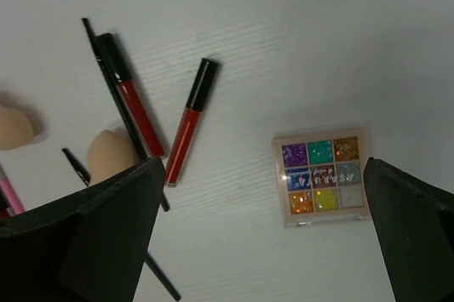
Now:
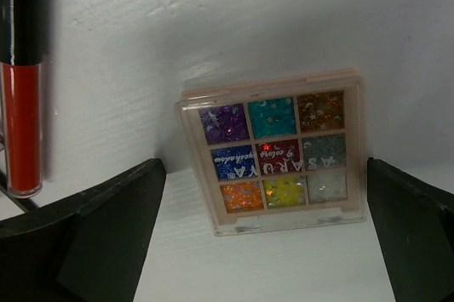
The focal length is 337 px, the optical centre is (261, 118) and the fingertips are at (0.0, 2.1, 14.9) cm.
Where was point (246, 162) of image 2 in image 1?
[305, 177]
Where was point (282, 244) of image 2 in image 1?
[324, 235]
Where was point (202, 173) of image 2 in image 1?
[279, 185]
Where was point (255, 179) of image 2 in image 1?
[309, 190]
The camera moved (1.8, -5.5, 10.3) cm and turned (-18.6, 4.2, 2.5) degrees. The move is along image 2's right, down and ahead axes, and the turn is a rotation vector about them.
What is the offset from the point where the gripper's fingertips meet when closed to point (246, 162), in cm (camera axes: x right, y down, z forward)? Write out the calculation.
In image 1: (305, 177)
Lens distortion: small
With the camera's turn undone = (305, 177) rotated by (18.6, -4.2, -2.5) degrees = (280, 65)
Disparity in y = 65 − 162 = -97 px
Pixels from centre = 65 − 118 = -53 px
Depth = (focal length × move down − pixels from centre × move ahead) ÷ disparity = (337 × (-5.5) − (-53) × 10.3) ÷ (-97) = (-1853.5 − (-545.9)) ÷ (-97) = -1307.6 ÷ (-97) = 13.5 cm
Right of the camera = (x − centre x) × depth ÷ focal length = (246 − 261) × 13.5 ÷ 337 = -0.6 cm
Down from the camera = (y − centre y) × depth ÷ focal length = (162 − 118) × 13.5 ÷ 337 = 1.8 cm
Offset = (right, down, depth) − fingertips = (-0.6, 1.8, 13.5) − (0.0, 2.1, 14.9) = (-0.6, -0.3, -1.4) cm
Between the fingers? maybe
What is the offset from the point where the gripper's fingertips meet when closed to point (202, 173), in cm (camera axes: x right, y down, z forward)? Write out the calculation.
In image 1: (279, 185)
Lens distortion: small
With the camera's turn undone = (279, 185) rotated by (18.6, -4.2, -2.5) degrees = (254, 74)
Disparity in y = 74 − 173 = -99 px
Pixels from centre = 74 − 118 = -44 px
Depth = (focal length × move down − pixels from centre × move ahead) ÷ disparity = (337 × (-5.5) − (-44) × 10.3) ÷ (-99) = (-1853.5 − (-453.2)) ÷ (-99) = -1400.3 ÷ (-99) = 14.1 cm
Right of the camera = (x − centre x) × depth ÷ focal length = (202 − 261) × 14.1 ÷ 337 = -2.5 cm
Down from the camera = (y − centre y) × depth ÷ focal length = (173 − 118) × 14.1 ÷ 337 = 2.3 cm
Offset = (right, down, depth) − fingertips = (-2.5, 2.3, 14.1) − (0.0, 2.1, 14.9) = (-2.5, 0.2, -0.8) cm
Between the fingers? maybe
